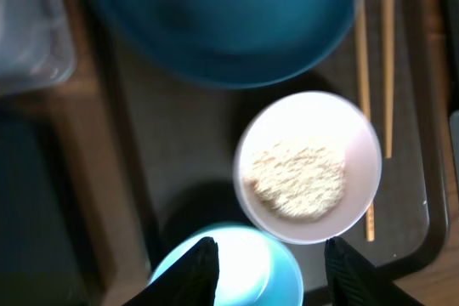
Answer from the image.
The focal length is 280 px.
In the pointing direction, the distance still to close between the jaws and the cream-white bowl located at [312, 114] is 158 millimetres.
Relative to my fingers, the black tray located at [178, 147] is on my left.
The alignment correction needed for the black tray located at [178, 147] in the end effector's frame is 78 millimetres to the left and 27 millimetres down.
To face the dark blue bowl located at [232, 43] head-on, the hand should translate 32 millimetres to the left and 52 millimetres up.
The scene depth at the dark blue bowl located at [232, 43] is 239 millimetres.
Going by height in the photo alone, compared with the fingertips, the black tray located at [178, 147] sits higher.
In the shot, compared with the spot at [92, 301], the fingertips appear higher.
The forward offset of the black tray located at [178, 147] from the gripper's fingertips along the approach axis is 143 millimetres.
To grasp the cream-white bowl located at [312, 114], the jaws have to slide right.
